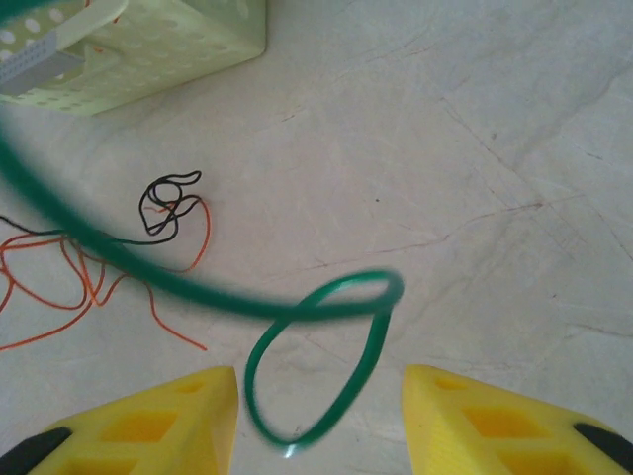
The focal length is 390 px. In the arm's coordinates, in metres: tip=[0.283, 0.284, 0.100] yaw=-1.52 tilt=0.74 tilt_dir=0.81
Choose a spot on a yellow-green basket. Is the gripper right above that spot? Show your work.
Yellow-green basket: at (77, 56)
Where the gripper would land: (426, 328)
Error right in the picture ≈ -0.136 m
Error up in the picture ≈ 0.126 m
Picture right, in the arm's axes = (cos(yaw), sin(yaw)) = (cos(-1.52), sin(-1.52)) = (0.051, -0.999)
Picture up, in the arm's axes = (-sin(yaw), cos(yaw)) = (0.999, 0.051)
Move = error right × picture right + error up × picture up = -0.136 × (0.051, -0.999) + 0.126 × (0.999, 0.051) = (0.119, 0.142) m
Target = tip + move = (0.283, 0.284) + (0.119, 0.142) = (0.402, 0.426) m
Length of the move = √(0.119² + 0.142²) = 0.185 m
Lined up (within 0.02 m)? 0.185 ≥ 0.02, so no
